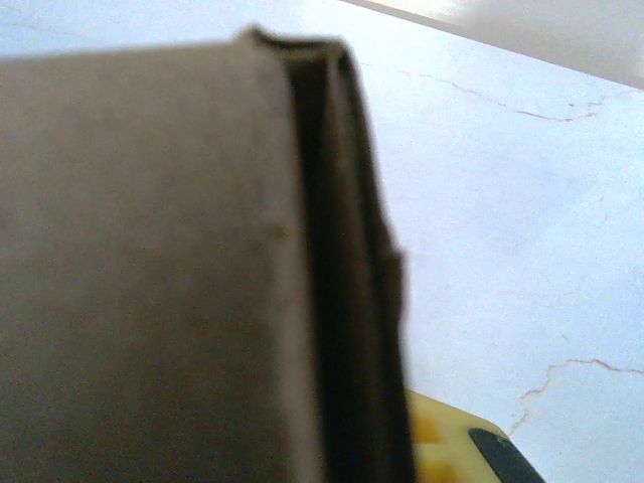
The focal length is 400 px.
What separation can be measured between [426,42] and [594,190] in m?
0.164

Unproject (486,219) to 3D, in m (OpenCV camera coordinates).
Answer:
(0.096, -0.013, 0.228)

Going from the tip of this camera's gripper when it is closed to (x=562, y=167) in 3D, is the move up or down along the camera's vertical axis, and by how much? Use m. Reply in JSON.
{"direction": "up", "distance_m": 0.081}

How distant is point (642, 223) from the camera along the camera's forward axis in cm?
23.5

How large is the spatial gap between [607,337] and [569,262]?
0.141 ft

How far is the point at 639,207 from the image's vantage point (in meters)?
0.241

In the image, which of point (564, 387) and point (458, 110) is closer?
point (564, 387)

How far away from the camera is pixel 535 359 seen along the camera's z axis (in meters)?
0.189

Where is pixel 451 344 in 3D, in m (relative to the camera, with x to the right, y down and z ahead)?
(0.063, 0.050, 0.190)

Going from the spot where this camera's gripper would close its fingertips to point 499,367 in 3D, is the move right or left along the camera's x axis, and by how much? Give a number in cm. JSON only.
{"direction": "right", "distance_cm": 8.4}

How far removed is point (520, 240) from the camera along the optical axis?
22.2cm

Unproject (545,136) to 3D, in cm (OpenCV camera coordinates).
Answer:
(15.3, -7.1, 26.5)

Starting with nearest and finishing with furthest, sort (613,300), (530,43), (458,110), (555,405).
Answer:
(555,405) → (613,300) → (458,110) → (530,43)

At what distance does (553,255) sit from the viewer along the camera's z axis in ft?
0.720

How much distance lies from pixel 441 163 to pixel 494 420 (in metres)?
0.147

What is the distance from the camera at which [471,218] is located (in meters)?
0.227

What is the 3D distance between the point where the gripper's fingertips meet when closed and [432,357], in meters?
0.108

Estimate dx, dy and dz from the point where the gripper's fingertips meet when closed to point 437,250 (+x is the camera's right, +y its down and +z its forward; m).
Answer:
(0.062, -0.029, 0.121)

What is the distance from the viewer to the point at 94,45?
0.903ft

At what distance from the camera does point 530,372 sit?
186 mm

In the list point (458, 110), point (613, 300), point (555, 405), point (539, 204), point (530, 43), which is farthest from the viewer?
point (530, 43)

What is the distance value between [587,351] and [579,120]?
0.559ft

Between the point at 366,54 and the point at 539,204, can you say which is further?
the point at 366,54

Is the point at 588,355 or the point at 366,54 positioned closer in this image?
the point at 588,355

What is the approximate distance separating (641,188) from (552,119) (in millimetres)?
71

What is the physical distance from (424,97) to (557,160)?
0.097 m

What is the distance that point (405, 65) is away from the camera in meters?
0.290
